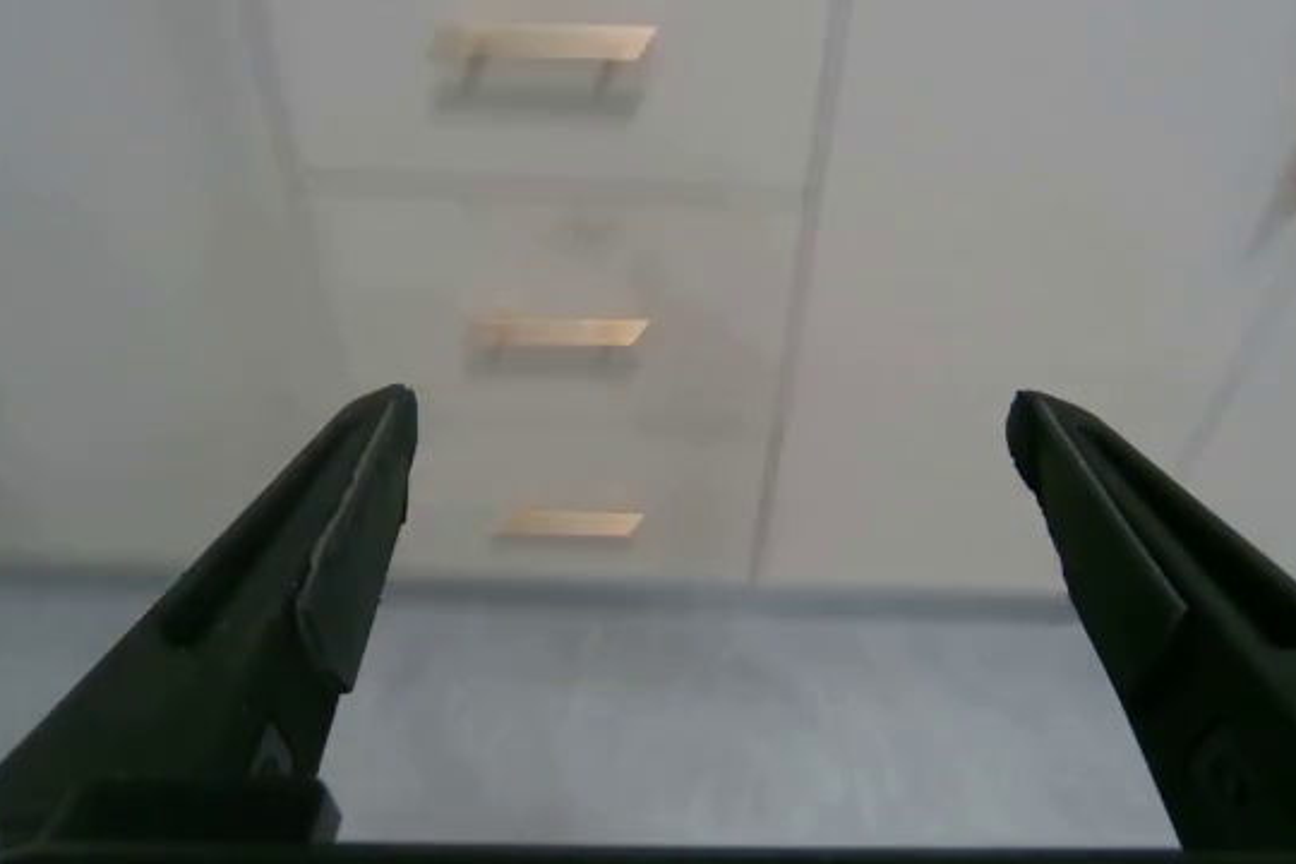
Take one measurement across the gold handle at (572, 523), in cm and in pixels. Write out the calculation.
True span ≈ 14.8 cm
Edge pixels: (503, 521), (637, 526)
Apparent span = √((637 − 503)² + (526 − 521)²) = 134 px
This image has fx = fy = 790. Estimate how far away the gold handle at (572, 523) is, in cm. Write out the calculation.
Depth = focal length × true span / apparent span = 790 × 14.8 / 134 = 87.3 cm
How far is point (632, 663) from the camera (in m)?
0.899
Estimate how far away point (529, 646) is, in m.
0.914
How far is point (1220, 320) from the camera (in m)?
0.709
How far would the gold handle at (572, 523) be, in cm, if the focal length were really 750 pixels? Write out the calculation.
Depth = focal length × true span / apparent span = 750 × 14.8 / 134 = 82.8 cm
